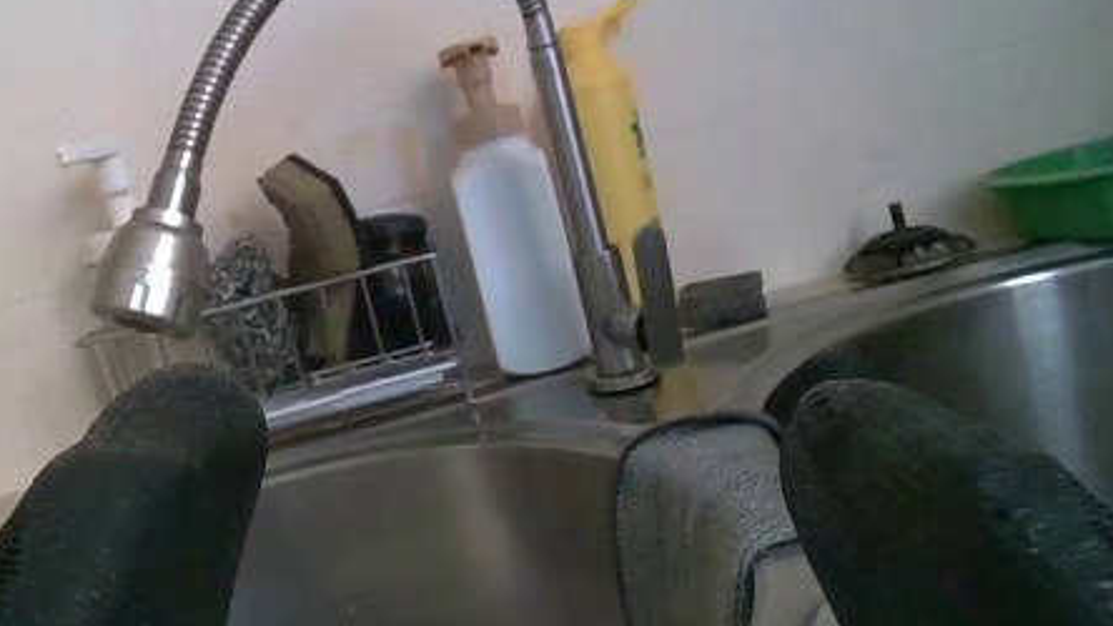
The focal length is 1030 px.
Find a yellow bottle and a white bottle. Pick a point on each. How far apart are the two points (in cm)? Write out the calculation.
Yellow bottle: at (602, 88), depth ≈ 58.5 cm
White bottle: at (510, 209), depth ≈ 57.3 cm
Difference across the image ≈ 8.8 cm
Depth difference = 58.5 − 57.3 = 1.2 cm
Distance = √(difference across the image² + depth difference²) = √(8.8² + 1.2²) = 8.9 cm
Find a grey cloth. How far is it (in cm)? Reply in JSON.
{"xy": [698, 509], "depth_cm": 36.3}
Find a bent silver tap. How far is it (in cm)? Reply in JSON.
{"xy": [151, 269], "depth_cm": 36.6}
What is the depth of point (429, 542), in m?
0.526
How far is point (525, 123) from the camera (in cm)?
59.6
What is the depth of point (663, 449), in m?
0.423
